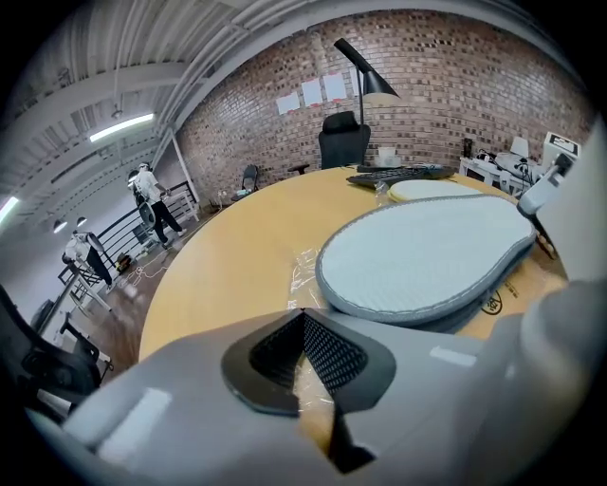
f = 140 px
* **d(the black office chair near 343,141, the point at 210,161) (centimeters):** 296
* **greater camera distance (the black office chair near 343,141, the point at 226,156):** point at 226,156
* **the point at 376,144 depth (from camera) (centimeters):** 127
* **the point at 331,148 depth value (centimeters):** 122
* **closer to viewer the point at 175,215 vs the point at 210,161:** point at 210,161
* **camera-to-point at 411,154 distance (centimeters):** 115
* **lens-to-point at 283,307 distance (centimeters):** 13
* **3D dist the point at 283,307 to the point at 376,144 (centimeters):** 178
